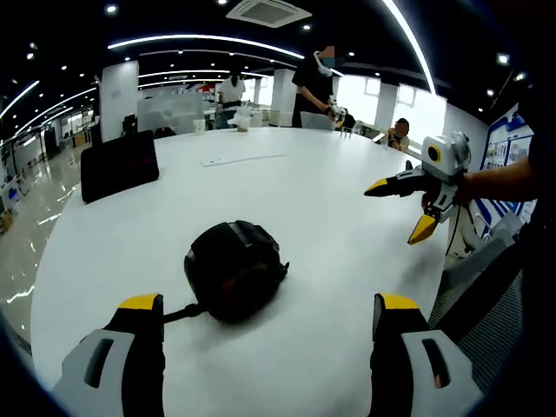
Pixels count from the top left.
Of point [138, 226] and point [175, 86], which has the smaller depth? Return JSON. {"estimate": "point [138, 226]"}
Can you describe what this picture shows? A wide-angle view from a gripper shows a rounded black object and a flat black item on a large table, with another gripper held at the right and people in the background of a bright-lit room with a dark ceiling.
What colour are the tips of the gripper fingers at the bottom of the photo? The fingertips are yellow.
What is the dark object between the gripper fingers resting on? A white tabletop
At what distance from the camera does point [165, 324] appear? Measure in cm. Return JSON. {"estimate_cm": 13.9}
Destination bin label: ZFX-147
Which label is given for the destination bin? The destination bin label is ZFX-147.
